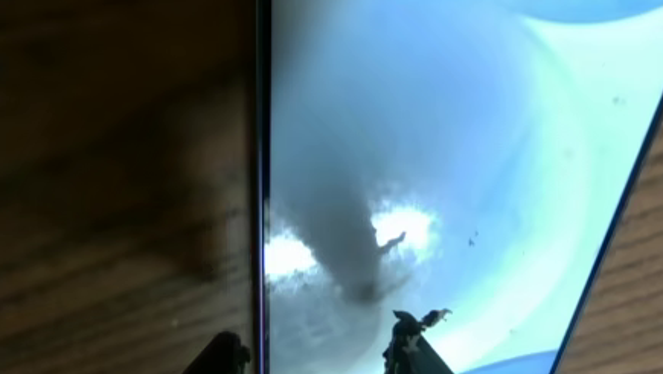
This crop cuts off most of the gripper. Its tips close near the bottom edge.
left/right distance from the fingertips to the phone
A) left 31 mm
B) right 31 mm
B) right 31 mm
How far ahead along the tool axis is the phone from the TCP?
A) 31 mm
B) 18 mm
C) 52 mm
B) 18 mm
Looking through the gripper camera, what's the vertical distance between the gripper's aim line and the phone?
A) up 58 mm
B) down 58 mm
A) up 58 mm
